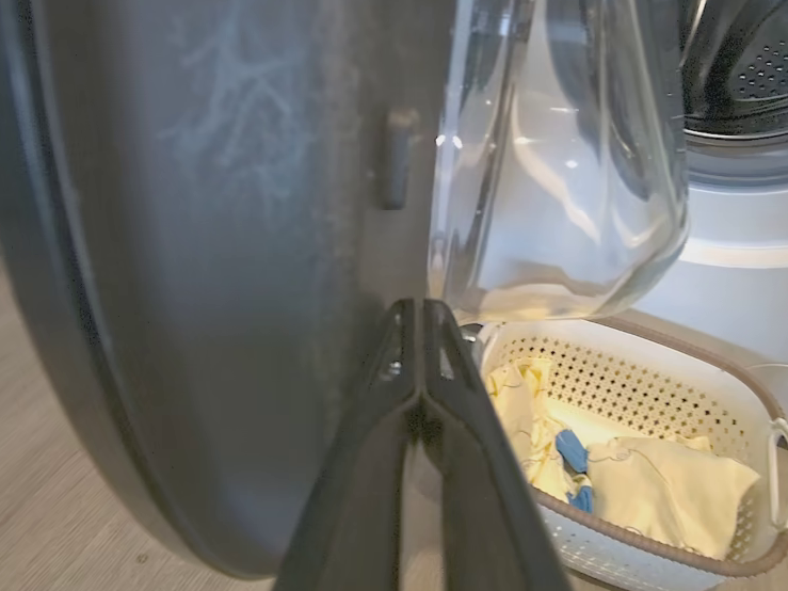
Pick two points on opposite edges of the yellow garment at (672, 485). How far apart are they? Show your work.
Physical span ≈ 14.5 cm
Edges: (589, 453), (737, 511)
Apparent span = √((737 − 589)² + (511 − 453)²) = 159 px
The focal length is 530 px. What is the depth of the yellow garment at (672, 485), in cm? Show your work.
Distance from the camera = focal length × physical span ÷ apparent span = 530 × 14.5 ÷ 159 = 48.3 cm
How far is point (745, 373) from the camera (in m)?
0.516
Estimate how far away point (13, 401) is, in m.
0.659
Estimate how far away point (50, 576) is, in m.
0.507
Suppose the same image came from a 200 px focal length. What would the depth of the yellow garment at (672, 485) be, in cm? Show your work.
Distance from the camera = focal length × physical span ÷ apparent span = 200 × 14.5 ÷ 159 = 18.2 cm
